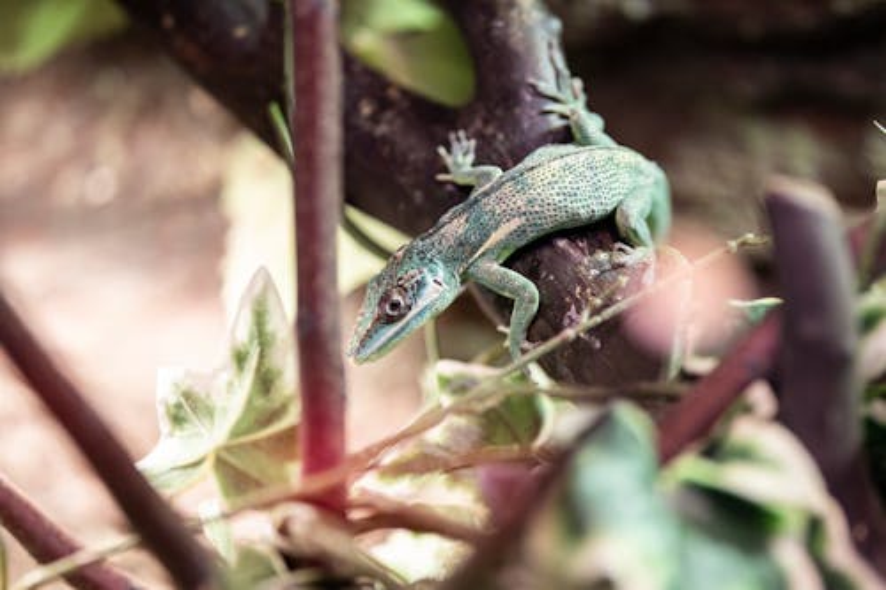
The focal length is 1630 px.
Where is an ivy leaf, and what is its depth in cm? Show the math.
Pixel: (233, 408)
Edge pixels: (181, 489), (279, 296)
Size in pixels = sqrt((279 - 181)^2 + (489 - 296)^2) = 216 px
True size: about 6.0 cm
Distance = focal length * true size / size in pixels = 1630 * 6.0 / 216 = 45.3 cm
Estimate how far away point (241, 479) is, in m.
0.45
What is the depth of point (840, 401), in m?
0.37
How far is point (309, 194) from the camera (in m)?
0.40
